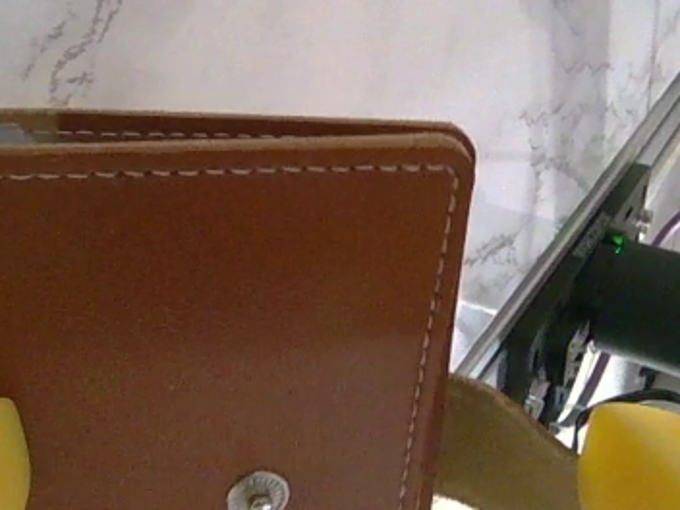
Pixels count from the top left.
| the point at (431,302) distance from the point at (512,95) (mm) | 179 |
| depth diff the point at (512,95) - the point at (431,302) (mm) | 161 |
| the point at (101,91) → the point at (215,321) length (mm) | 44 |
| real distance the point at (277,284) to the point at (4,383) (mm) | 34 |
